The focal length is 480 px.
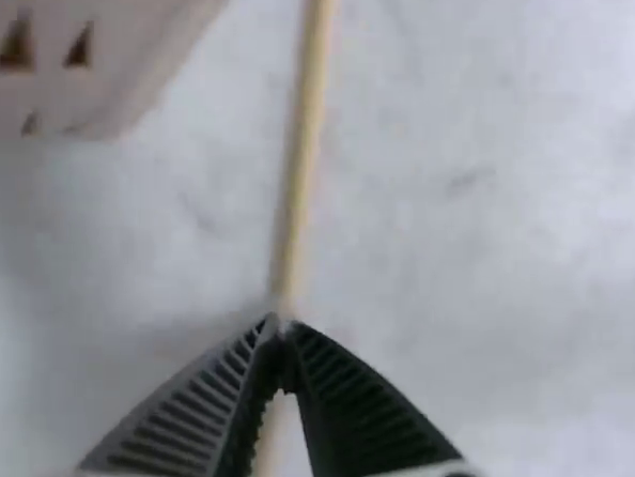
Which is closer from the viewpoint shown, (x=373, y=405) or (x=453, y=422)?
(x=373, y=405)

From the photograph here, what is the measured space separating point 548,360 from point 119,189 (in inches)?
4.62

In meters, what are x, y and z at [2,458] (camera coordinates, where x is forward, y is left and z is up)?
(0.145, 0.097, -0.067)

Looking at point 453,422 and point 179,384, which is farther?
point 453,422

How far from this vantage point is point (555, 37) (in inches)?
4.05

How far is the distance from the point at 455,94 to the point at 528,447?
0.328 ft

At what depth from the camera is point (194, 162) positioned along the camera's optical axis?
11.2 cm

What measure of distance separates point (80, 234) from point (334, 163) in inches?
2.57

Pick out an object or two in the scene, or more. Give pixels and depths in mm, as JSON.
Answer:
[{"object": "tabletop", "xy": [479, 200], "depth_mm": 114}]

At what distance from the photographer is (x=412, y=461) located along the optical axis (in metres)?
0.08

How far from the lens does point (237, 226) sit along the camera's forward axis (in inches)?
4.63

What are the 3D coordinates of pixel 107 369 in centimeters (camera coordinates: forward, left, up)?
(13.3, 5.8, -3.6)

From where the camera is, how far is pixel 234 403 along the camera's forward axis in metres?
0.10

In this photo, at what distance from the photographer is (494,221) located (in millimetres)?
116

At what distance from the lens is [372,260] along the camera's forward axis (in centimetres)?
12.0

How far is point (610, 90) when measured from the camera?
106 millimetres
